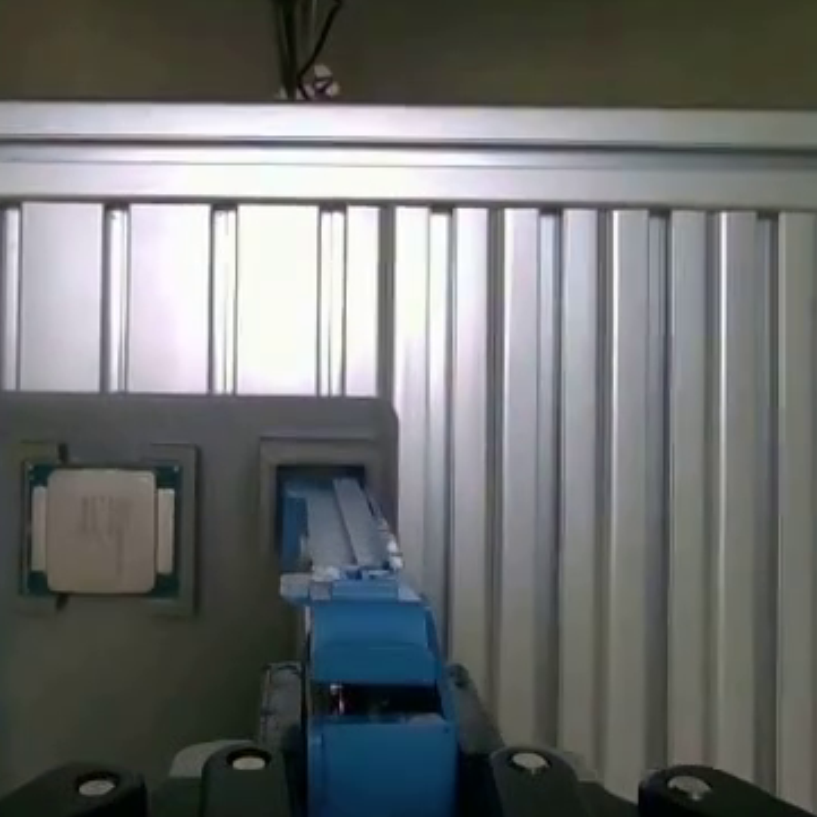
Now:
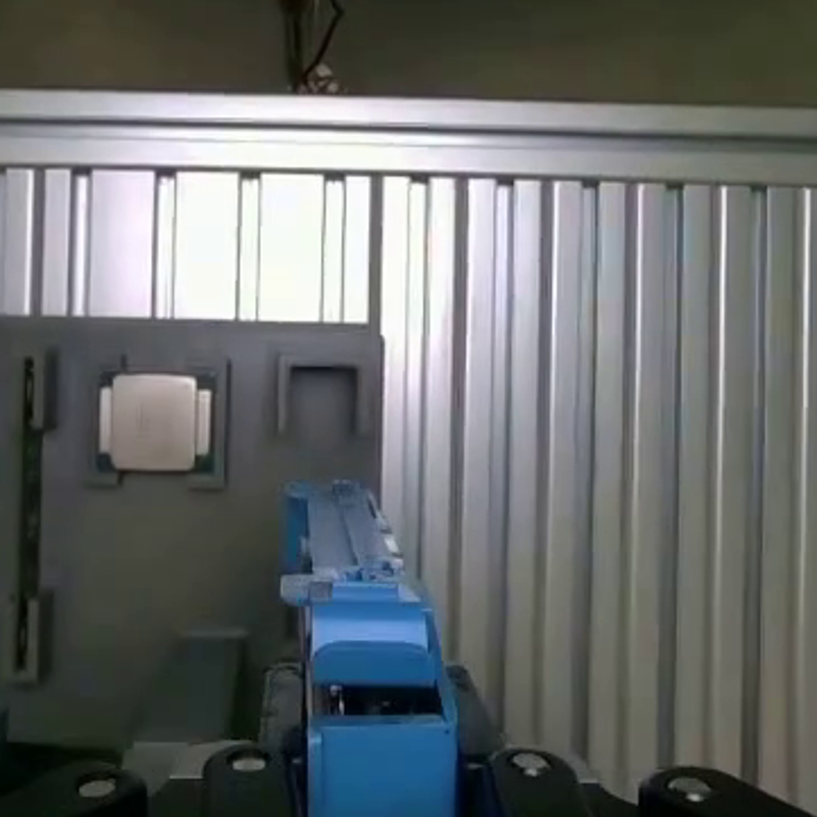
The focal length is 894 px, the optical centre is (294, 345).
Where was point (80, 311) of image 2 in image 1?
[9, 384]
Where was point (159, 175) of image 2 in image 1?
[109, 208]
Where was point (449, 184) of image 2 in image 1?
[479, 215]
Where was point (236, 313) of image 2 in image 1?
[209, 384]
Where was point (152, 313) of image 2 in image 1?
[101, 385]
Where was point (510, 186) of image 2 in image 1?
[557, 217]
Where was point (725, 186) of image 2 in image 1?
out of view
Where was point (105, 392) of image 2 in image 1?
[38, 492]
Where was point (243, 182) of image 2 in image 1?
[215, 215]
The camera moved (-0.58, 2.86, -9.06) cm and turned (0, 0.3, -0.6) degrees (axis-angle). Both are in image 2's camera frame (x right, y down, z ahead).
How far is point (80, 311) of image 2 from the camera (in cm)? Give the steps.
In image 1: (9, 384)
Lens distortion: small
Corrected for the turn = (9, 384) rotated by (0, -0.3, 0.6) degrees = (3, 381)
Disparity in x = 3 - 80 = -77 px
Pixels from centre = 3 - 294 = -291 px
Depth = (focal length · move right - pixels from centre · move ahead) / disparity = (894 · (-0.58) - (-291) · (-9.06)) / (-77) = (-518.52 - 2636.46) / (-77) = -3154.98 / (-77) = 41.0 cm
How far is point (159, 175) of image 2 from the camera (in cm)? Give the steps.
In image 1: (109, 208)
Lens distortion: small
Corrected for the turn = (109, 208) rotated by (0, -0.3, 0.6) degrees = (106, 206)
Disparity in x = 106 - 159 = -53 px
Pixels from centre = 106 - 294 = -188 px
Depth = (focal length · move right - pixels from centre · move ahead) / disparity = (894 · (-0.58) - (-188) · (-9.06)) / (-53) = (-518.52 - 1703.28) / (-53) = -2221.8 / (-53) = 41.9 cm
